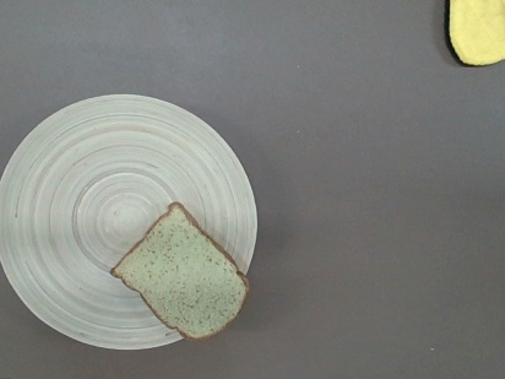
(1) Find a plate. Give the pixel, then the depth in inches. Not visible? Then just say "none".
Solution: (71, 220), 22in
